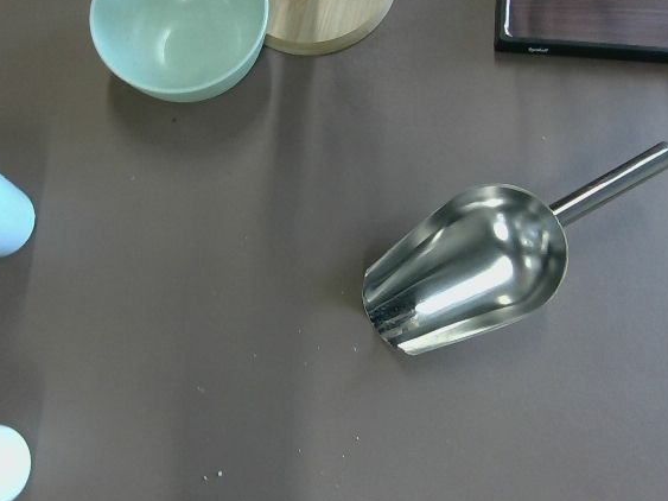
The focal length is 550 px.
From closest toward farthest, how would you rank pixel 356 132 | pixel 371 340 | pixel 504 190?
pixel 504 190, pixel 371 340, pixel 356 132

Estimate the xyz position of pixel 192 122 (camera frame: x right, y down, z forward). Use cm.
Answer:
(-11.6, -10.5, 44.6)

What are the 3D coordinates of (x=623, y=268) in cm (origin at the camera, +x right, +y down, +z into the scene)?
(22.0, 1.4, 42.2)

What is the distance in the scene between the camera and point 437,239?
1.299 feet

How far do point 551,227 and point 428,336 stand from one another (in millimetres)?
114

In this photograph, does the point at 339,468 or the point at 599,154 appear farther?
the point at 599,154

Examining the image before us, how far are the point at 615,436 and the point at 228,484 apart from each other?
0.280 meters

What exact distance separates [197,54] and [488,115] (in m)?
0.244

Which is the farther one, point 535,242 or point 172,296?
point 172,296

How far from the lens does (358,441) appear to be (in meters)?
0.402

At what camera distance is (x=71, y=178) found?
43.9 cm

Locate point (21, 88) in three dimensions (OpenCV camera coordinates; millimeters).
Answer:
(-263, -137, 454)

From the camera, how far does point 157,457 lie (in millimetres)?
402

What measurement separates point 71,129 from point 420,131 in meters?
0.286

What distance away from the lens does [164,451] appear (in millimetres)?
402

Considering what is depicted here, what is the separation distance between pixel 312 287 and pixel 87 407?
0.623 feet

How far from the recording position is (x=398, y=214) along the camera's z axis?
43.1cm

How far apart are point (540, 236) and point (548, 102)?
128 millimetres

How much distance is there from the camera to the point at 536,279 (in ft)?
1.281

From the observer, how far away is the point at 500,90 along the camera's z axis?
0.448 m

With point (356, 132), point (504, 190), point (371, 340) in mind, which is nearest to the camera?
point (504, 190)

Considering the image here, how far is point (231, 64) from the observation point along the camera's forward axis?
17.23 inches

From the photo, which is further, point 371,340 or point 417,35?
point 417,35
